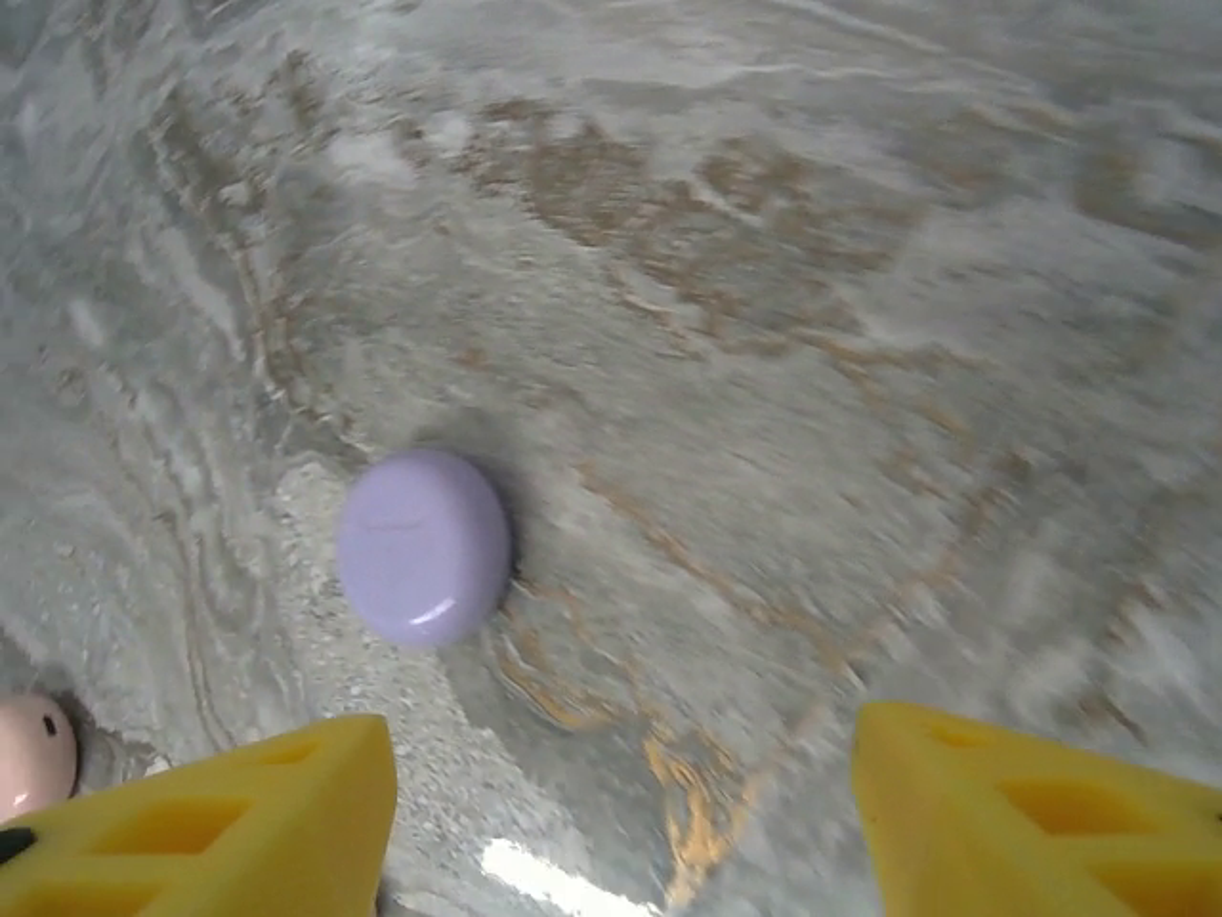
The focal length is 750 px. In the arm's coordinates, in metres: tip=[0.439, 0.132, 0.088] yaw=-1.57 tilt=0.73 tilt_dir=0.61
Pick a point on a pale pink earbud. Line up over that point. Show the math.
Pale pink earbud: pixel (35, 730)
Going straight down, the gripper lands at: (773, 668)
Error right in the image ~ -0.270 m
Error up in the image ~ -0.035 m
Image right, in the arm's axes = (cos(yaw), sin(yaw)) = (cos(-1.57), sin(-1.57)) = (0.001, -1.000)
Image up, in the arm's axes = (-sin(yaw), cos(yaw)) = (1.000, 0.001)
Move = error right * image right + error up * image up = -0.270 * (0.001, -1.000) + (-0.035) * (1.000, 0.001) = (-0.035, 0.270) m
Goal = tip + move = (0.439, 0.132) + (-0.035, 0.270) = (0.404, 0.402) m
Distance to move = sqrt((-0.035)**2 + 0.270**2) = 0.272 m
Lined up to begin with (within 0.02 m)? 0.272 >= 0.02, so no
